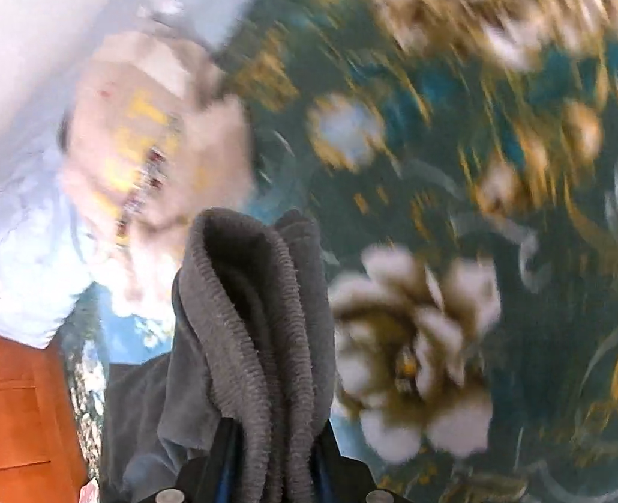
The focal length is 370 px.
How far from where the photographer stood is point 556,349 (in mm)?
158

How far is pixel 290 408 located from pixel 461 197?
6.54 inches

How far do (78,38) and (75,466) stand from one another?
162.1 cm

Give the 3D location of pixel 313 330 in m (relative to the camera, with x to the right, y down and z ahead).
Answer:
(0.002, 0.026, 0.119)

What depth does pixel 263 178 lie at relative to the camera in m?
0.347

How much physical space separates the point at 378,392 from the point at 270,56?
33.7cm

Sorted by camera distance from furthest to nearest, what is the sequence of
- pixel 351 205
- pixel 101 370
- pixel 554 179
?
pixel 101 370
pixel 351 205
pixel 554 179

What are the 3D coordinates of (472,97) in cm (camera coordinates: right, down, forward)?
(10.4, -10.1, 20.5)

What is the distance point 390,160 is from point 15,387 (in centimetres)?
121.7

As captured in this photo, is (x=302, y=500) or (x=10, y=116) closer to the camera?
(x=302, y=500)

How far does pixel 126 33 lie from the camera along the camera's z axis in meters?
0.431

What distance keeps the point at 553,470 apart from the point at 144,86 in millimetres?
578

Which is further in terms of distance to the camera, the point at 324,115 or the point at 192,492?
the point at 324,115

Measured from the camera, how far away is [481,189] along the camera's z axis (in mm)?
200

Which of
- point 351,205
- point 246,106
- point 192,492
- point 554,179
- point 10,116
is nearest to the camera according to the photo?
point 192,492

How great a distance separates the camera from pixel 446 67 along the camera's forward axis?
0.719 ft

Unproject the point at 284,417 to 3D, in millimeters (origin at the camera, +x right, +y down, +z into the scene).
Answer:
(-7, 49, 102)

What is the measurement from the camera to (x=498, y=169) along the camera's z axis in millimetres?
193

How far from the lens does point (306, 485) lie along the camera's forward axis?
0.090 metres

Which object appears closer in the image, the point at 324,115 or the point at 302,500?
the point at 302,500

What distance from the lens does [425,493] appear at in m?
0.194

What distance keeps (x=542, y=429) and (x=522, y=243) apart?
0.331 feet

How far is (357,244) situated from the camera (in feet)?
0.865
